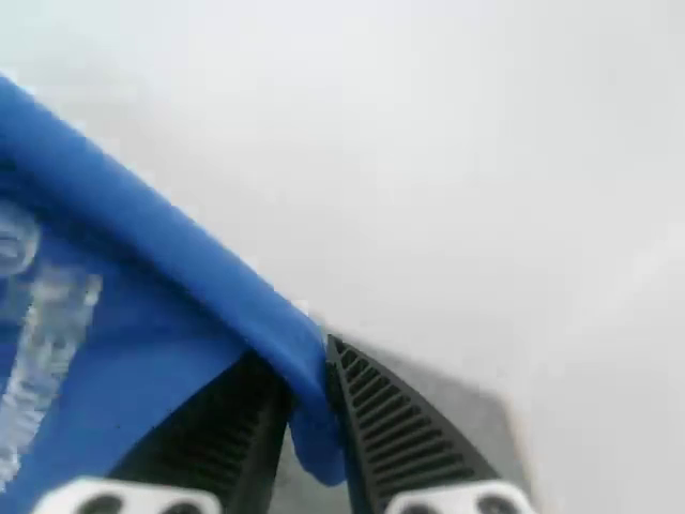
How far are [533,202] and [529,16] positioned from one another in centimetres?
18.1

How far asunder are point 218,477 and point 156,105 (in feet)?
1.450

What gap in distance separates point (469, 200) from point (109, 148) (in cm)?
36.7

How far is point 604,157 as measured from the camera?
47.3cm

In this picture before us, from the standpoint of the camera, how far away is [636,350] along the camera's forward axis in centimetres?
54.0

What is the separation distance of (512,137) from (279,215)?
9.83 inches

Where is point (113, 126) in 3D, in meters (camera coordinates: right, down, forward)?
(-0.229, -0.125, 0.465)

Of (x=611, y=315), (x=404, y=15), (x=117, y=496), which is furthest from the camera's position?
(x=611, y=315)

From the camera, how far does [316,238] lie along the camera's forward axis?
21.39 inches

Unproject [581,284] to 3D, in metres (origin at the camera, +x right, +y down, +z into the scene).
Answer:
(0.272, 0.032, 0.575)

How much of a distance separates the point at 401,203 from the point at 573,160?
0.566ft

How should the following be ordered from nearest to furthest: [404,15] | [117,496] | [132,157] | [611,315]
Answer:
[117,496] < [404,15] < [132,157] < [611,315]

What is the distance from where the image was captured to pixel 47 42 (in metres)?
0.421

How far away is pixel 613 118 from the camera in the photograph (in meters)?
0.450

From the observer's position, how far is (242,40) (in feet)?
1.373

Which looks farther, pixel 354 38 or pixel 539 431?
pixel 539 431

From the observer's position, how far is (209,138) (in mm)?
472

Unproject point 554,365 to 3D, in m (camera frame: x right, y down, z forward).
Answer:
(0.263, 0.141, 0.630)

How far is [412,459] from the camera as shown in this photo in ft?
0.288

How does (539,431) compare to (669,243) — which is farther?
(539,431)

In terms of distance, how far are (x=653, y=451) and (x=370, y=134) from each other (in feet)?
1.382

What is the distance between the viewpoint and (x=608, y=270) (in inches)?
22.10
